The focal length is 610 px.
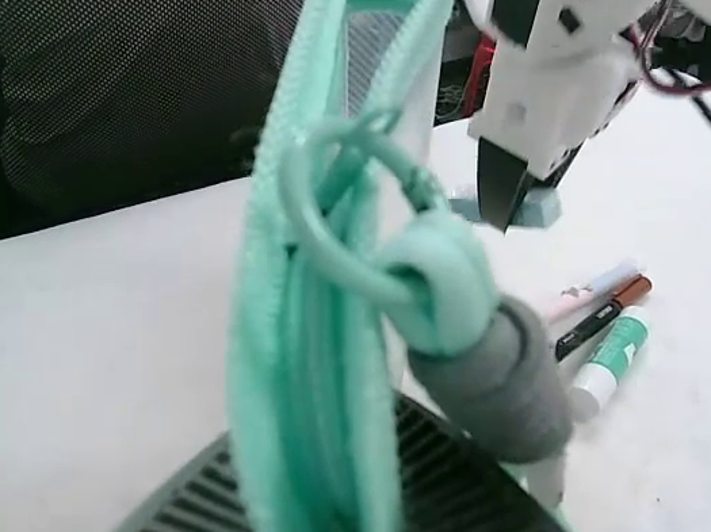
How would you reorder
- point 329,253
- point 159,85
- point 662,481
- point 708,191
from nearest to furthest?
point 329,253 < point 662,481 < point 708,191 < point 159,85

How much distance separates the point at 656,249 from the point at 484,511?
0.359 metres

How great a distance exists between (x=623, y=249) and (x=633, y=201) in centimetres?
7.1

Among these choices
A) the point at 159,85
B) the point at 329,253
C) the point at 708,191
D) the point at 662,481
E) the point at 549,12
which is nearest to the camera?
the point at 329,253

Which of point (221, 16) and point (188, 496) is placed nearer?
point (188, 496)

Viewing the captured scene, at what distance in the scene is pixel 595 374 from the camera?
12.09 inches

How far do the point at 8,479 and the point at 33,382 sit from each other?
0.063m

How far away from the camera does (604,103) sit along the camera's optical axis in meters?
0.227

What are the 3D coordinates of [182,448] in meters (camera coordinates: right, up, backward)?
(-0.085, -0.090, -0.306)

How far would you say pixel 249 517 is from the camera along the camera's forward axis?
120mm

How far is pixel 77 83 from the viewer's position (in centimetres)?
59.1

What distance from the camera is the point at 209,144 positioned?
0.715 meters

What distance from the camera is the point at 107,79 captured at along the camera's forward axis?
0.597 m

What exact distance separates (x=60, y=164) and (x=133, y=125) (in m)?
0.090

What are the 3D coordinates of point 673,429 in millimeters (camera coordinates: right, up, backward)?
(160, -82, -303)

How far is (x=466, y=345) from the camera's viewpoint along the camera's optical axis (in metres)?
0.114

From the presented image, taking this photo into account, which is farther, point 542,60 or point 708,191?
point 708,191

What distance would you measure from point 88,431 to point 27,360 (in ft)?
0.239

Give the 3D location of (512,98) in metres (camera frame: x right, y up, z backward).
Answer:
(0.061, 0.065, -0.237)

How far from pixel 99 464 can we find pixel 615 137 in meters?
0.500

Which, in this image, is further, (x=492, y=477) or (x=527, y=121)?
(x=527, y=121)

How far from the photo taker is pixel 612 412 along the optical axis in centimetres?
31.2

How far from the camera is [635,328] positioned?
13.22 inches
